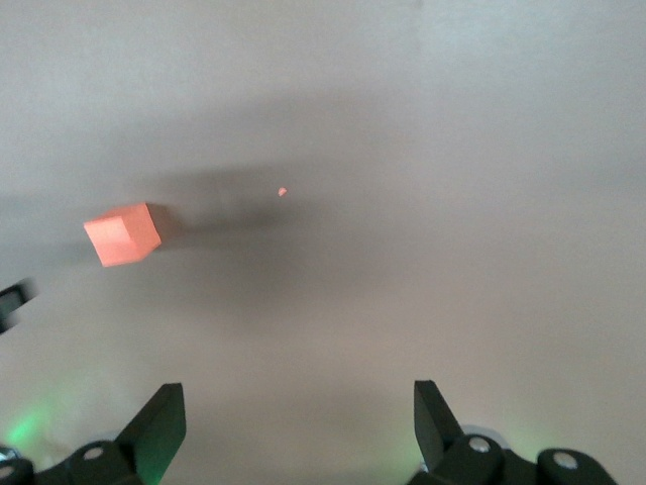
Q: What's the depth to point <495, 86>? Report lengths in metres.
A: Approximately 0.434 m
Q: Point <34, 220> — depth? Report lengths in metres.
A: Approximately 0.596 m
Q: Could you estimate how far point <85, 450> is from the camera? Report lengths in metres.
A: Approximately 0.102 m
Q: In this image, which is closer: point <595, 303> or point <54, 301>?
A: Point <595, 303>
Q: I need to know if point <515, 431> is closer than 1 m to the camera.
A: Yes
